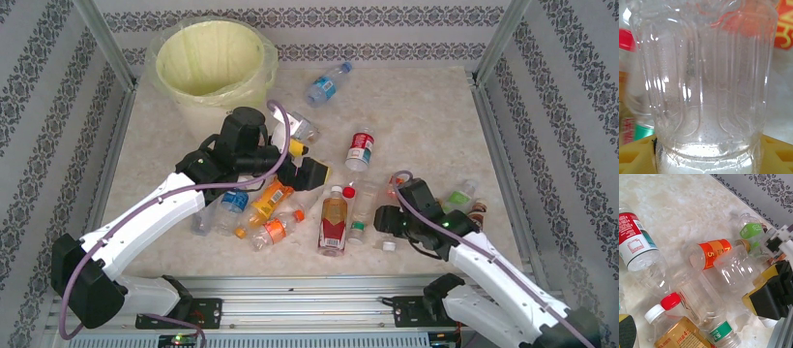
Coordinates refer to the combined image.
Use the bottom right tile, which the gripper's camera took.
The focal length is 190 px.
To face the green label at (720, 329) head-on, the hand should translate 1.6 cm to the left and 18.7 cm down.
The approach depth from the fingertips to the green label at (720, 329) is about 17.0 cm.
